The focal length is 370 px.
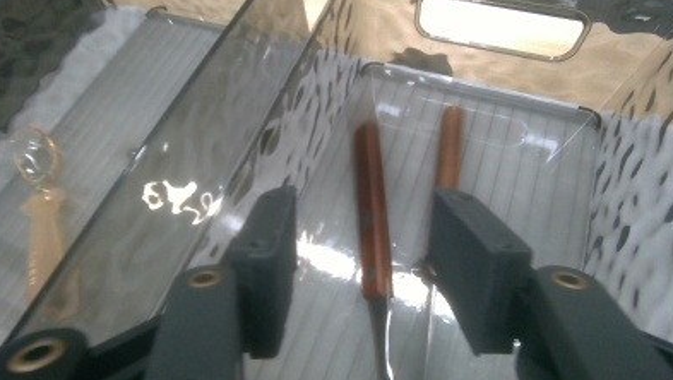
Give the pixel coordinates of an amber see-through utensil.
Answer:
(43, 216)

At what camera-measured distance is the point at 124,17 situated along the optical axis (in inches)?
11.26

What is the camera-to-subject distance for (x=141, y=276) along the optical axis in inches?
6.77

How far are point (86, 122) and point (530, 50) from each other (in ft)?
0.947

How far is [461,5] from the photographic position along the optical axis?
0.199 meters

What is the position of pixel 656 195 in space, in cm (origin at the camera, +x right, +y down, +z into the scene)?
(12.2, 0.2, 14.3)

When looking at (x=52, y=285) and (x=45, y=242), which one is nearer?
(x=52, y=285)

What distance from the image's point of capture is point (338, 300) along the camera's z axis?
7.48 inches

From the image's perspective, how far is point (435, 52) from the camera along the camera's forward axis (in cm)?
23.0

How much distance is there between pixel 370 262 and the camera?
0.617ft

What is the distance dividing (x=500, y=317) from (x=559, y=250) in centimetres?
14.2

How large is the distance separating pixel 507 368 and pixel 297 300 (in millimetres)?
103

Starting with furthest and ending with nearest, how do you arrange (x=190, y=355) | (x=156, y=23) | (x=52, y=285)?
(x=156, y=23) > (x=52, y=285) > (x=190, y=355)

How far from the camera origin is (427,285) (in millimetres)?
189

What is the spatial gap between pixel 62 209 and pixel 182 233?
98 mm

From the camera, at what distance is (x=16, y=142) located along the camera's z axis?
0.787ft

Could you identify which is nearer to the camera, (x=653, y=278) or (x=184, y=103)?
(x=653, y=278)

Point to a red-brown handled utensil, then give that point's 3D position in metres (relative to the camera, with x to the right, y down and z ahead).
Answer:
[372,216], at (0.019, 0.014, 0.199)

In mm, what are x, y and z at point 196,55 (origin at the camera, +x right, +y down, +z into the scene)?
(-105, -101, 276)
